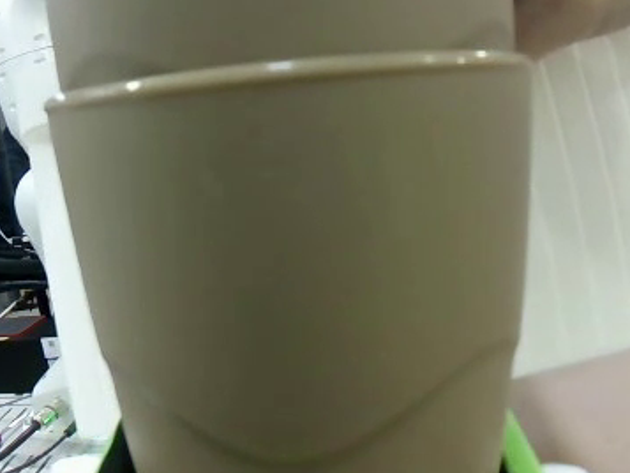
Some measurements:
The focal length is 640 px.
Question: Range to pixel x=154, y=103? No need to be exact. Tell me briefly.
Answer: Somewhere near 66 millimetres.

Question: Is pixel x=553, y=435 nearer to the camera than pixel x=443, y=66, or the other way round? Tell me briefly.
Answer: That's pixel x=443, y=66.

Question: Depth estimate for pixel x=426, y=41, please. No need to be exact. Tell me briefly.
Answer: Roughly 68 millimetres from the viewpoint.

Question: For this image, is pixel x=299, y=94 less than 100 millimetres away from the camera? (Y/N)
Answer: Y

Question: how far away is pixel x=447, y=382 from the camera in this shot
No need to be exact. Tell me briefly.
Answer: About 80 millimetres.

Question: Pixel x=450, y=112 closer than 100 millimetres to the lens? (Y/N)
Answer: Y

